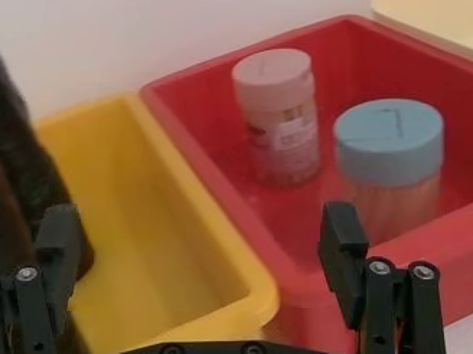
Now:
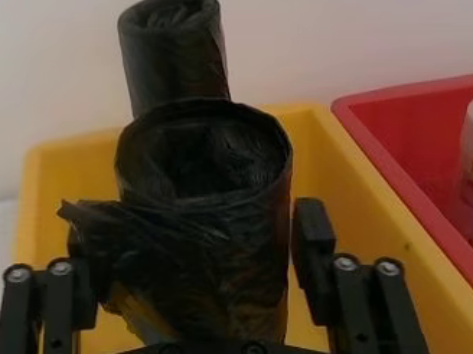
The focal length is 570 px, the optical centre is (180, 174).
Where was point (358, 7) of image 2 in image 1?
[151, 6]
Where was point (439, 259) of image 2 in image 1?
[191, 183]
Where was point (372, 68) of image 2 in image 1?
[181, 54]
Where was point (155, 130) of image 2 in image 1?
out of view
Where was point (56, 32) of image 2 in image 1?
out of view
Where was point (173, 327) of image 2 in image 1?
out of view
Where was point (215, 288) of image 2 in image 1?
out of view
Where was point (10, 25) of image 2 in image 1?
out of view
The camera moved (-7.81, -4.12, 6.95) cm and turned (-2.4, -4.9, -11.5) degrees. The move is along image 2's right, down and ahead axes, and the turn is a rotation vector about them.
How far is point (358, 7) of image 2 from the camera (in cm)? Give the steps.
In image 1: (151, 6)
Lens distortion: small
With the camera's turn undone = (151, 6) rotated by (2.4, 4.9, 11.5) degrees = (236, -18)
Parallax in x = 236 - 358 = -122 px
Pixels from centre = 236 - 180 = 56 px
Depth = (focal length · move right - pixels from centre · move ahead) / parallax = (570 · (-7.81) - 56 · 6.95) / (-122) = (-4451.7 - 389.2) / (-122) = -4840.9 / (-122) = 39.7 cm
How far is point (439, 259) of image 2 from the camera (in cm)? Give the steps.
In image 1: (191, 183)
Lens distortion: small
With the camera's turn undone = (191, 183) rotated by (2.4, 4.9, 11.5) degrees = (240, 166)
Parallax in x = 240 - 439 = -199 px
Pixels from centre = 240 - 180 = 60 px
Depth = (focal length · move right - pixels from centre · move ahead) / parallax = (570 · (-7.81) - 60 · 6.95) / (-199) = (-4451.7 - 417) / (-199) = -4868.7 / (-199) = 24.5 cm
